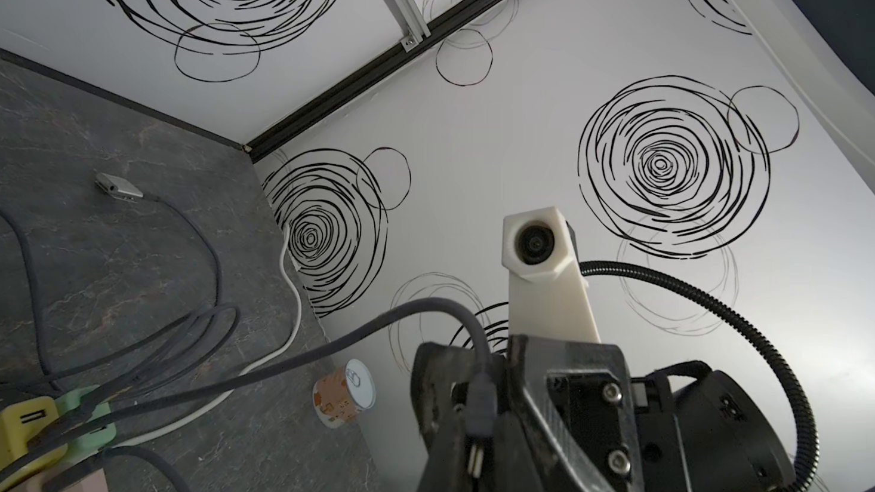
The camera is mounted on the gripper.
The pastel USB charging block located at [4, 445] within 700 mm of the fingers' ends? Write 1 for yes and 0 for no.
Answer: 1
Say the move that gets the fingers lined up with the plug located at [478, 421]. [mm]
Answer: Left by 0 mm / up by 4 mm.
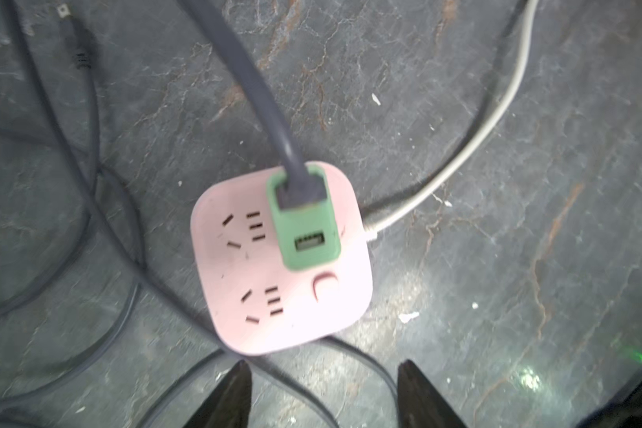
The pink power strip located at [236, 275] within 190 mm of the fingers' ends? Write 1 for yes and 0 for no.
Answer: 1
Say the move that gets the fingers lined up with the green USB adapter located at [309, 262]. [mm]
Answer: Left by 7 mm / up by 23 mm.
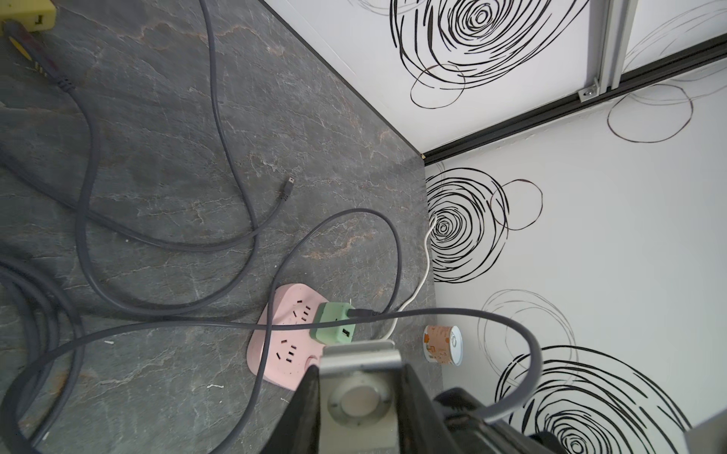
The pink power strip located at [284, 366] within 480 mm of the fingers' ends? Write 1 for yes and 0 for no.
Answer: 1
